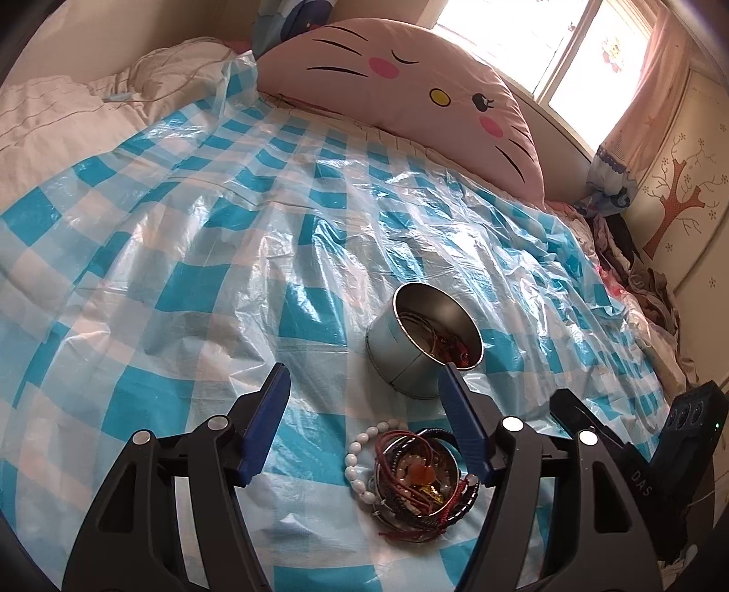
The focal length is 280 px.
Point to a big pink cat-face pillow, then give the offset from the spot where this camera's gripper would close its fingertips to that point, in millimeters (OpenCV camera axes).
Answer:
(410,91), offset (147, -656, 546)

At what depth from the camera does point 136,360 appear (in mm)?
143

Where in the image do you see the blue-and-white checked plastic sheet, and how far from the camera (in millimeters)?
(182, 237), 227 millimeters

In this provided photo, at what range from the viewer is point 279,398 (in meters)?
0.102

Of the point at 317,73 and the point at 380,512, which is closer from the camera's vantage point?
the point at 380,512

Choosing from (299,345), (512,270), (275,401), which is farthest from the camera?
(512,270)

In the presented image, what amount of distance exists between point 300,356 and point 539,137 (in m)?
1.363

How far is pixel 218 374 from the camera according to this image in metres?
0.161

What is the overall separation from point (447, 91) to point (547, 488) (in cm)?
96.9

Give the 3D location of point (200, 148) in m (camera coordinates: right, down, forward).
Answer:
(-0.265, -0.244, 0.357)

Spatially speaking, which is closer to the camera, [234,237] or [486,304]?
[234,237]

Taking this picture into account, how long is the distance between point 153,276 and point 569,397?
1.069 ft

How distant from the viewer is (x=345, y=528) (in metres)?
0.116

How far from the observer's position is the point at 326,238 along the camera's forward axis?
0.306 meters

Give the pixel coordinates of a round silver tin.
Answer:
(421, 339)

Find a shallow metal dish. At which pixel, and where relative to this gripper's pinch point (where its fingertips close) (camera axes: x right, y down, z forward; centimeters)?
(417, 478), offset (3.7, 8.7, 2.7)

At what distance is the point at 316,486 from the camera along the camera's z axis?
13.3 centimetres

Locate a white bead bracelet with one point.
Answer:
(360, 460)

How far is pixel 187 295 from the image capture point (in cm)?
19.9

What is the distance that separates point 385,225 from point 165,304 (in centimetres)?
30.8

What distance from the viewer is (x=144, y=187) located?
23.2cm

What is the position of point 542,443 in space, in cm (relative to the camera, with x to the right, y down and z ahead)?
(5.4, 4.4, 6.2)
